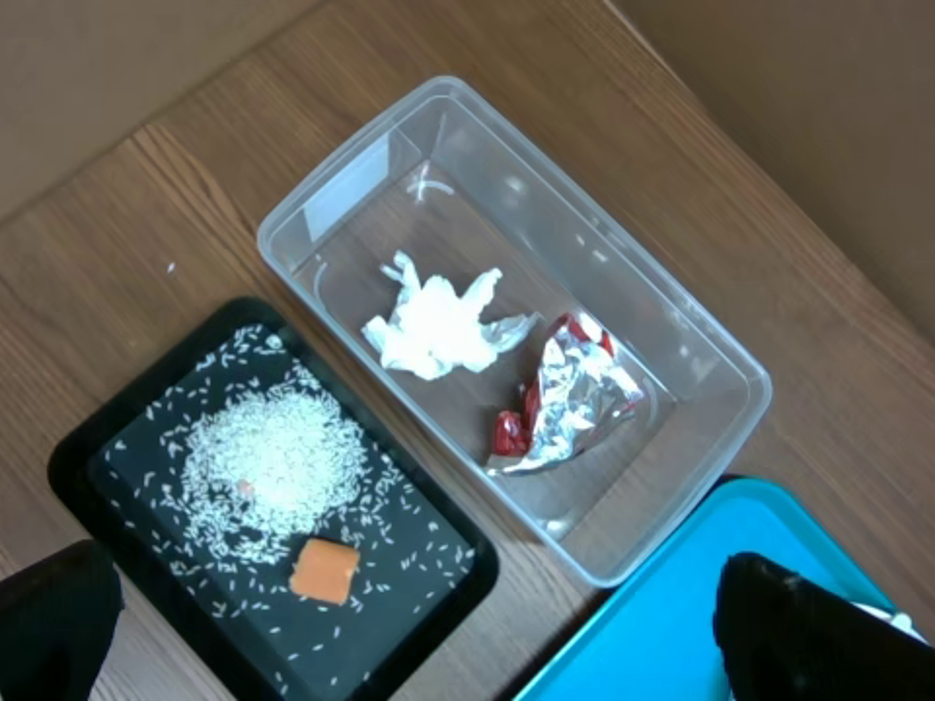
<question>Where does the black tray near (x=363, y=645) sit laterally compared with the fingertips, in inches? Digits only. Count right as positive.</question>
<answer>-1.5</answer>
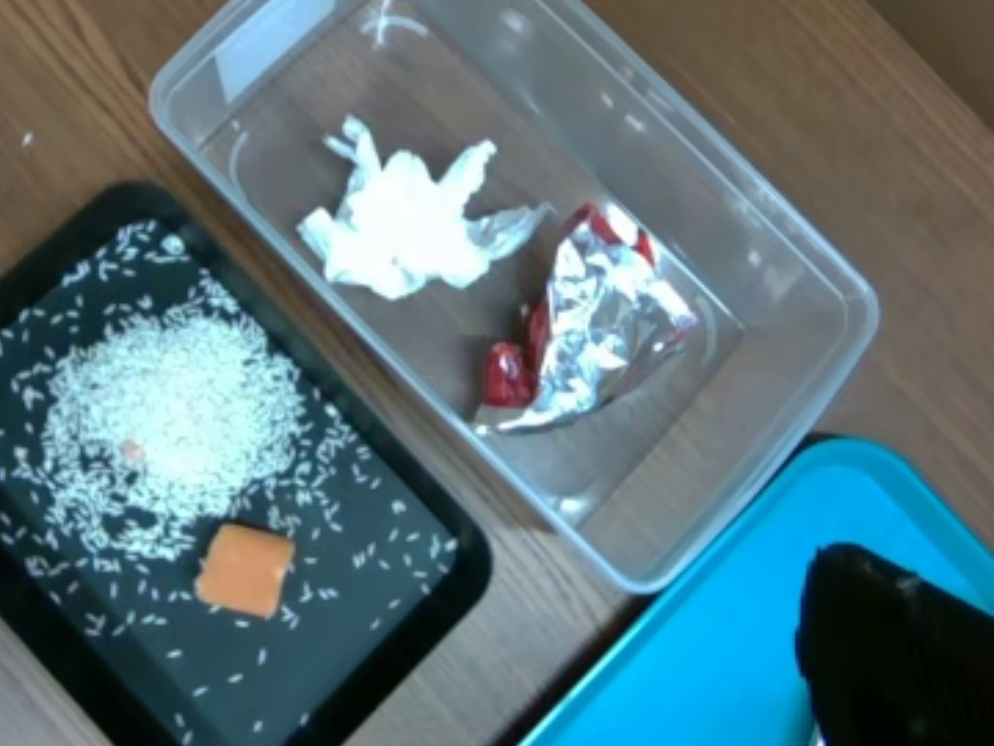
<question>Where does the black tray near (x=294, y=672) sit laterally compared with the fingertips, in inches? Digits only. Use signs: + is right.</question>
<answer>-1.6</answer>
